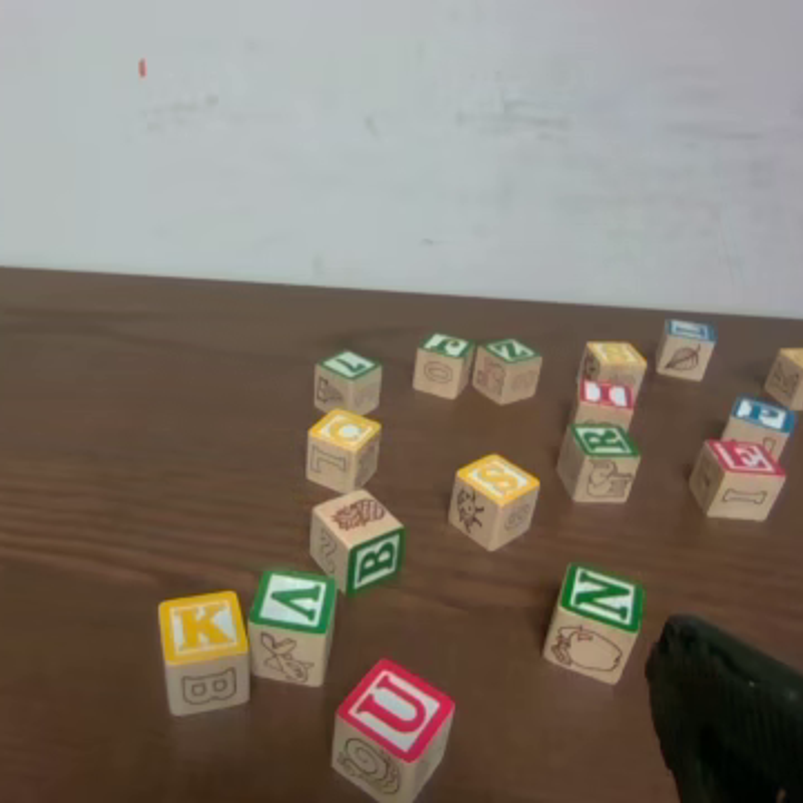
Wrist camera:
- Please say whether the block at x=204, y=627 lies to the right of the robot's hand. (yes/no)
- No.
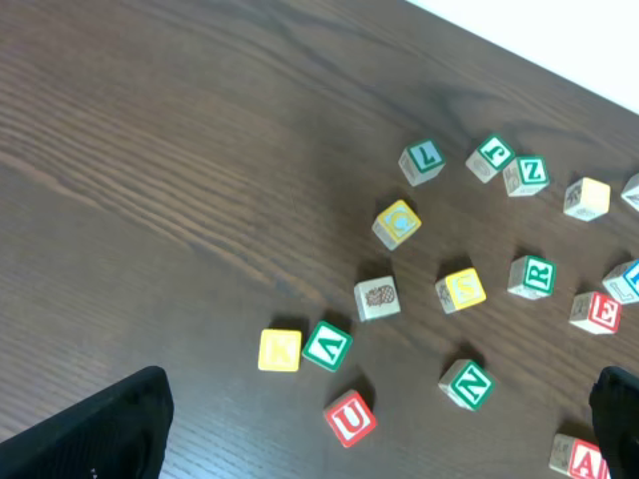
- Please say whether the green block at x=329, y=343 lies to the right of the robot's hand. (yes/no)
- No.
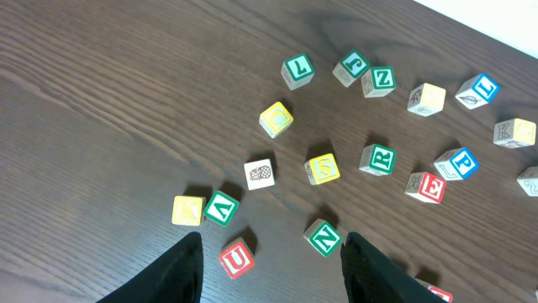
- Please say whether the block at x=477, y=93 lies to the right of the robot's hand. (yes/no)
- Yes.
